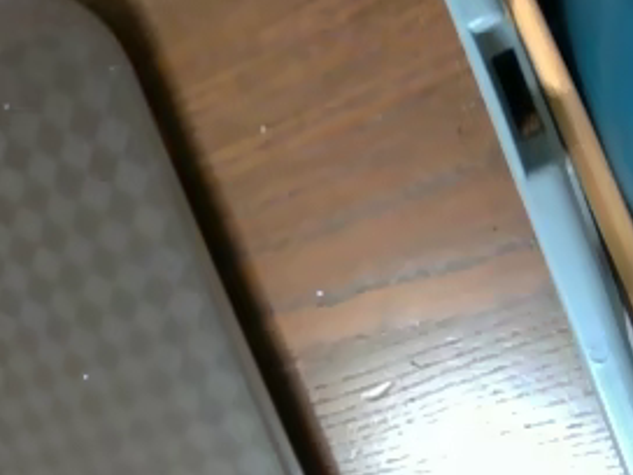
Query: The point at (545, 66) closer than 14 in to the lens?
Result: yes
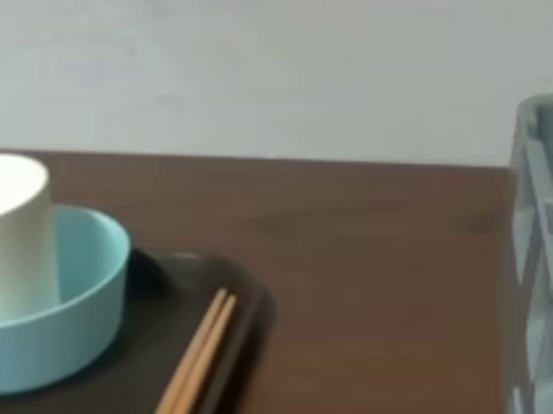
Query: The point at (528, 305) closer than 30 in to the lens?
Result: yes
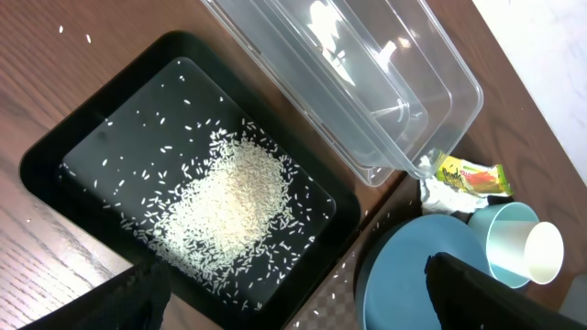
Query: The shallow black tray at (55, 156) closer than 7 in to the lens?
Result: no
